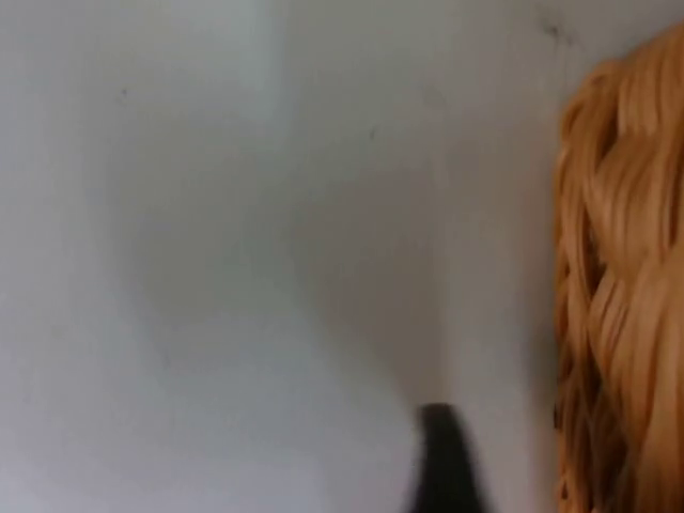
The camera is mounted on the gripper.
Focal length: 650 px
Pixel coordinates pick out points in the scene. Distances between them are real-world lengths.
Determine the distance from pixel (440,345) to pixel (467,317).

0.3 in

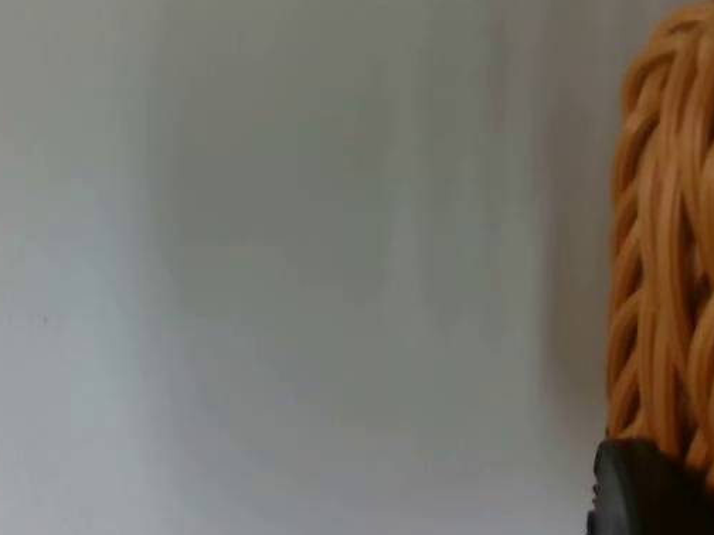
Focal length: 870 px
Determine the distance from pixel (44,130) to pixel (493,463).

5.2 in

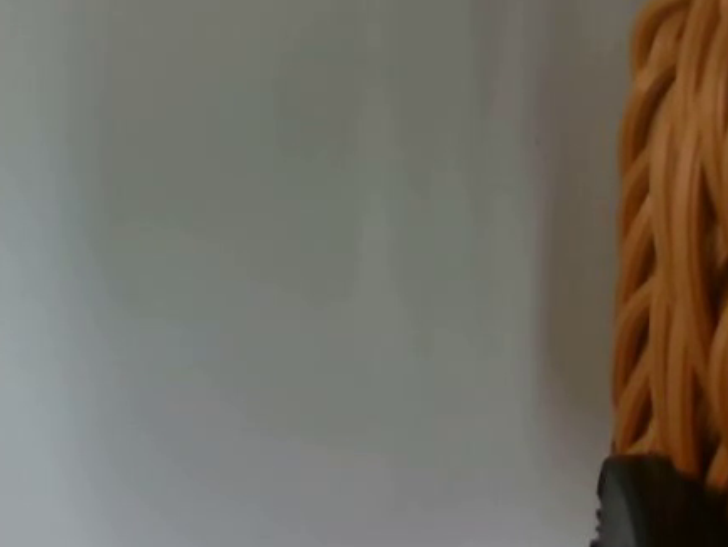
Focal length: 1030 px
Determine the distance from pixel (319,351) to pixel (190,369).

1.0 in

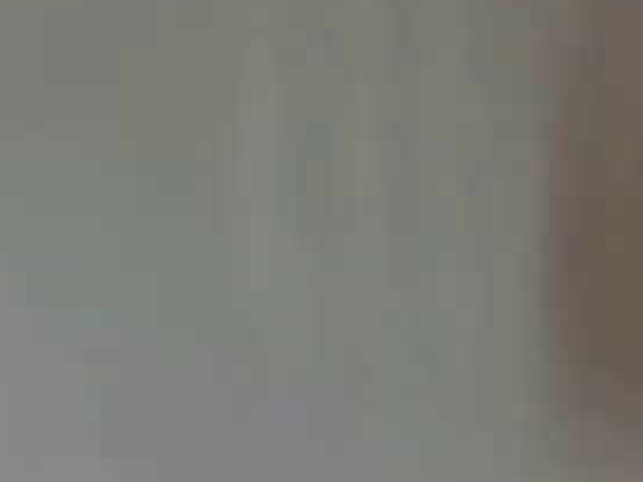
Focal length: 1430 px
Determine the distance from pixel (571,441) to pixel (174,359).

2.8 in

